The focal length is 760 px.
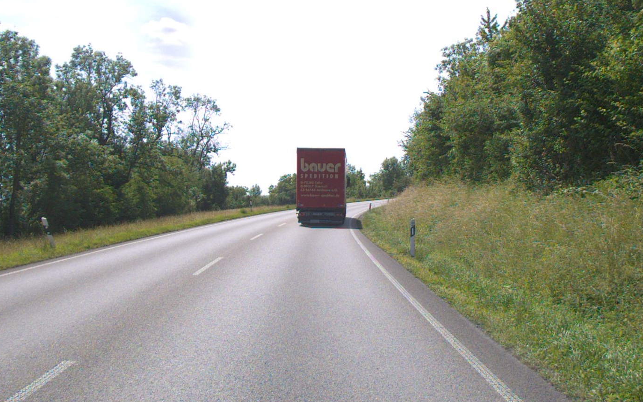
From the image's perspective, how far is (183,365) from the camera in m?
6.91

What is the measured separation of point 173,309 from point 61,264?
7.88 m

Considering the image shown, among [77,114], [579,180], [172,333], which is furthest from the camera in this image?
[77,114]

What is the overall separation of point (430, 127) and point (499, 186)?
15.6 m

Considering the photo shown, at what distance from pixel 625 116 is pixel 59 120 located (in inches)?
2128

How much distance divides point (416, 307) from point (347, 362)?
3806mm

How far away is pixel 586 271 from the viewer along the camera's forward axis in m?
11.2

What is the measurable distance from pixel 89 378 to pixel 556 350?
4.55 m

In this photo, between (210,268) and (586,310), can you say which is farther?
(210,268)

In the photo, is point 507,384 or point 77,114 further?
point 77,114

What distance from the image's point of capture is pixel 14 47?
2018 inches

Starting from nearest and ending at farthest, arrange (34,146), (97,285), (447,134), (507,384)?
(507,384) → (97,285) → (447,134) → (34,146)

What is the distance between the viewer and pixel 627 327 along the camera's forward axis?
8.75 metres

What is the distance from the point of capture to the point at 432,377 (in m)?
6.55

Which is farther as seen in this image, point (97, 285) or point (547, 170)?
point (547, 170)

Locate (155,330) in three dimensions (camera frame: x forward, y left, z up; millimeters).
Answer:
(8619, 1906, -1411)

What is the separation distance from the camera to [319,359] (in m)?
7.26

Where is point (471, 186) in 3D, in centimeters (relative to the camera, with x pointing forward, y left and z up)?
(3050, -604, 54)

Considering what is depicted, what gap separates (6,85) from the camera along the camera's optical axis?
156ft

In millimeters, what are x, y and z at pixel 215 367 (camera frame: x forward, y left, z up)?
(6813, 958, -1429)

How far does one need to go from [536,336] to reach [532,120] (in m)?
15.4

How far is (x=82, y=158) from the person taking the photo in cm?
6716

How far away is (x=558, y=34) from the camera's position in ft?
60.5
